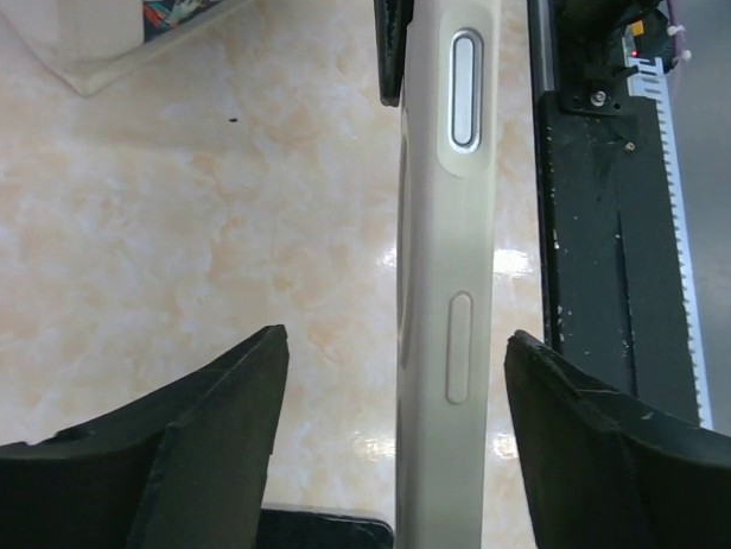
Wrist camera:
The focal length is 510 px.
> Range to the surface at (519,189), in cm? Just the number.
43.8
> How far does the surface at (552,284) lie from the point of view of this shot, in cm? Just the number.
42.1
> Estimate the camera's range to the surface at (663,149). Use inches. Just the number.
18.2
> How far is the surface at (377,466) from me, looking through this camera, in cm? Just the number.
36.4
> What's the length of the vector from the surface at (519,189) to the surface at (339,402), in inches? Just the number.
9.2
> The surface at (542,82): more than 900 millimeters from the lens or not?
Nope
